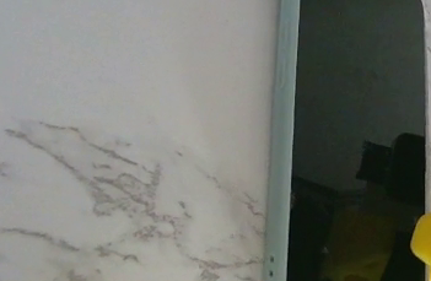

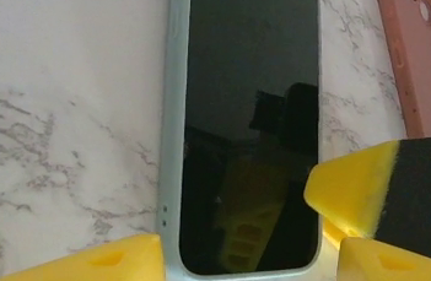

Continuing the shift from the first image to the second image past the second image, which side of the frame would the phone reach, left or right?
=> left
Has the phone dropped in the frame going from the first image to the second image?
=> no
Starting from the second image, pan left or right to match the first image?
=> left
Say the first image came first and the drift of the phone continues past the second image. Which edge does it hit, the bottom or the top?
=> the top
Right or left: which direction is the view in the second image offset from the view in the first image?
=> right
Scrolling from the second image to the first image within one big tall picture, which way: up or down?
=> up
